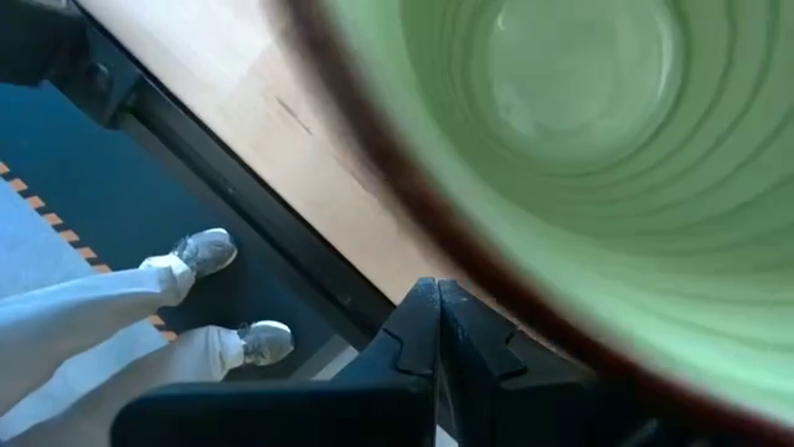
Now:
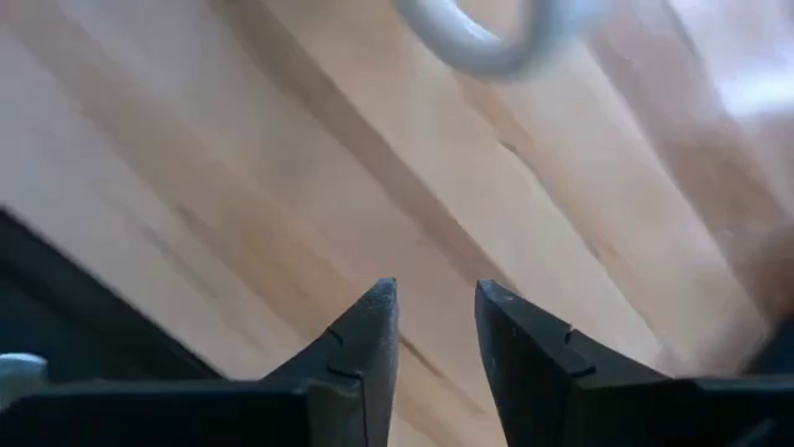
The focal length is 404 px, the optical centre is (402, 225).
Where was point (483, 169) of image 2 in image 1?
out of view
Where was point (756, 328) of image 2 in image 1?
out of view
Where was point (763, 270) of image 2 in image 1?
out of view
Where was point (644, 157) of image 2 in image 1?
out of view
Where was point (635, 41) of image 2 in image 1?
out of view
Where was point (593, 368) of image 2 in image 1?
on the gripper
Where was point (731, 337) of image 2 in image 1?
out of view
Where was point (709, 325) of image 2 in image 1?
out of view
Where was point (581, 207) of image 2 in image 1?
out of view
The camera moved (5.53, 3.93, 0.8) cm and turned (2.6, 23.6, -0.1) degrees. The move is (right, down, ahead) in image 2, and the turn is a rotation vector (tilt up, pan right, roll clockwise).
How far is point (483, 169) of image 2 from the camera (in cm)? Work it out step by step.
Match in image 1: out of view, so can't triangulate
Depth by eye ≈ 15.3 cm
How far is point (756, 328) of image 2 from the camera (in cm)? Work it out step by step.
Match in image 1: out of view, so can't triangulate
Depth by eye ≈ 20.6 cm
